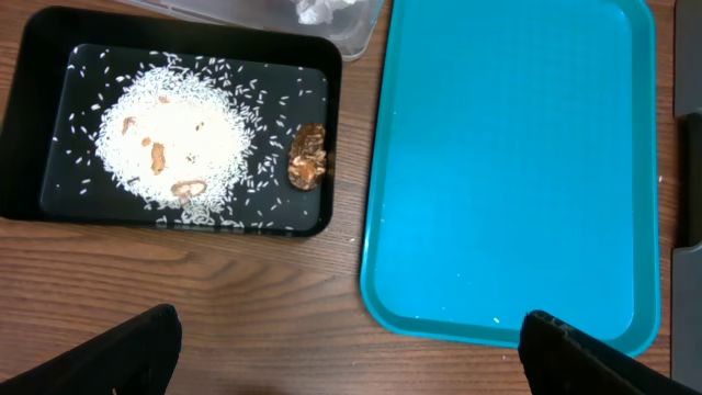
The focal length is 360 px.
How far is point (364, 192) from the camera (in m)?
0.349
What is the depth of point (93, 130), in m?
0.322
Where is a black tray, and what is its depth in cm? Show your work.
Pixel: (33, 99)
Endpoints: (163, 227), (176, 21)
Apparent size = √((176 − 163)² + (227 − 21)²) = 206 px
Real size ≈ 18.3 cm
Distance from the camera = focal length × real size / apparent size = 360 × 18.3 / 206 = 32.0 cm
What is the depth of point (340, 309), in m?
0.328
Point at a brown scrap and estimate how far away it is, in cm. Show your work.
Pixel: (308, 154)
Endpoints: (307, 124), (307, 190)
Apparent size = 190 − 124 = 66 px
Real size ≈ 6.0 cm
Distance from the camera = focal length × real size / apparent size = 360 × 6.0 / 66 = 32.7 cm
